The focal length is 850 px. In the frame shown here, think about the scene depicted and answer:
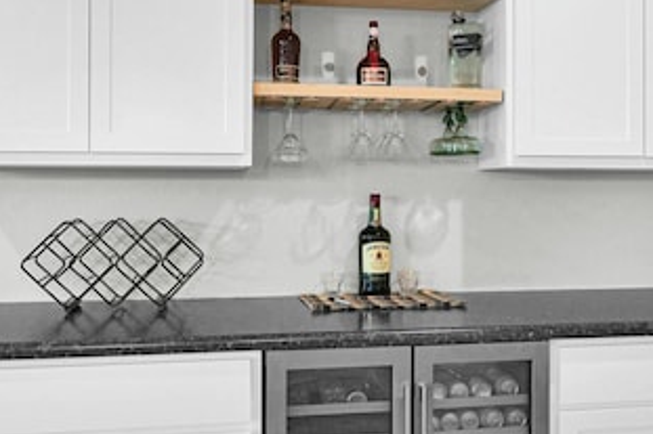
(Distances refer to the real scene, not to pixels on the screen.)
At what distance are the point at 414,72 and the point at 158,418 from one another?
144 centimetres

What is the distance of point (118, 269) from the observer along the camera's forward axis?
8.53 ft

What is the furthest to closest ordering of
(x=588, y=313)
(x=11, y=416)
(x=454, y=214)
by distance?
(x=454, y=214), (x=588, y=313), (x=11, y=416)

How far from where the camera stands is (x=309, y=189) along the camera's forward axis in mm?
2853

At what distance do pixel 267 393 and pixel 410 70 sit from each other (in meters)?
1.27

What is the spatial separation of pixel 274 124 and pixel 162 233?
51 cm

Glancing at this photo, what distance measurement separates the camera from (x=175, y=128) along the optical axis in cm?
245

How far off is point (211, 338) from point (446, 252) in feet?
3.50

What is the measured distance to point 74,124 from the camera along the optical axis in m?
2.42

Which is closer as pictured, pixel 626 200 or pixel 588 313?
pixel 588 313

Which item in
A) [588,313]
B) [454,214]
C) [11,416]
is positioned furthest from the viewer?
[454,214]

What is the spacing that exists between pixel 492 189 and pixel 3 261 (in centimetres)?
163

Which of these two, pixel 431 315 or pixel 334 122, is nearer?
pixel 431 315

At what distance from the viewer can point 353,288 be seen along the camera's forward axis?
286cm

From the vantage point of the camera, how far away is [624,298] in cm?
278

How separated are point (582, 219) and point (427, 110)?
691mm

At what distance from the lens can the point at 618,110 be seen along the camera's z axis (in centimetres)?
263

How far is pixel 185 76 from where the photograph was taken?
8.01 ft

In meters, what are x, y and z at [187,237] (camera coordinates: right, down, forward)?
(-0.45, 0.07, 2.78)

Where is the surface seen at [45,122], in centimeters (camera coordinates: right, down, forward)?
(-78, -26, 241)

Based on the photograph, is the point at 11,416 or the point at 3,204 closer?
the point at 11,416

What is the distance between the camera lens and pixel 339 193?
2.87m

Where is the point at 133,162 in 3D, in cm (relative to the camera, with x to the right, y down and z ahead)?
(-55, -16, 245)
